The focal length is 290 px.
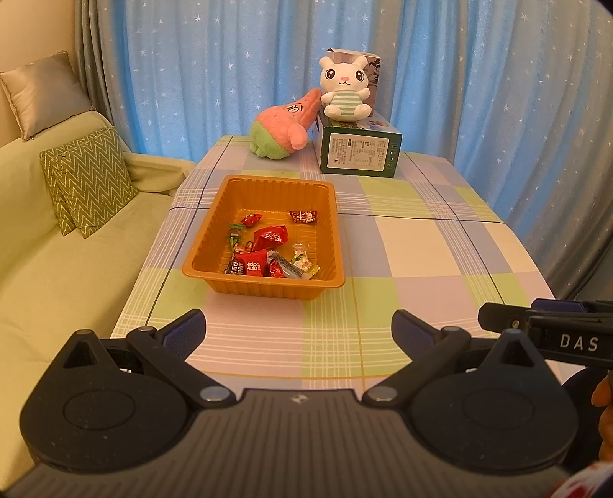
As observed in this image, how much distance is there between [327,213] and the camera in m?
0.505

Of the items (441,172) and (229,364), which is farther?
(441,172)

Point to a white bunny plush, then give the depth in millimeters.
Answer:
(345, 91), 636 millimeters

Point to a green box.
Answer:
[360,151]

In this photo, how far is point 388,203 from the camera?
63.8 cm

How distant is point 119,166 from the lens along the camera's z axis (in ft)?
3.584

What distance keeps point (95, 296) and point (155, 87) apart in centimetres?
97.0

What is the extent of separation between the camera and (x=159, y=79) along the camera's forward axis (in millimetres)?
1060

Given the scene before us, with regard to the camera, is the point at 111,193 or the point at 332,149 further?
the point at 111,193

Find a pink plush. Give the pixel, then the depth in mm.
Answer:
(284, 126), 713 mm

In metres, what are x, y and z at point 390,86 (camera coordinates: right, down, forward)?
(0.303, -0.514, 0.810)

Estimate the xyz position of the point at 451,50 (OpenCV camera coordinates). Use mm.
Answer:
(509, -639, 691)

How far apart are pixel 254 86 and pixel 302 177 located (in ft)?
1.742

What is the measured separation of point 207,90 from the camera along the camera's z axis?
41.22 inches

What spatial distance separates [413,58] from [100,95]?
148.3 centimetres

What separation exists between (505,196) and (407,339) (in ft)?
3.986

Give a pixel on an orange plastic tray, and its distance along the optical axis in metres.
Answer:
(230, 199), 0.544 metres

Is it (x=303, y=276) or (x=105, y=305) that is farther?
(x=105, y=305)

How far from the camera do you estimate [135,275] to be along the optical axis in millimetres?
870

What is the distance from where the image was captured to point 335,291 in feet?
1.439

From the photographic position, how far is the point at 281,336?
37.1cm
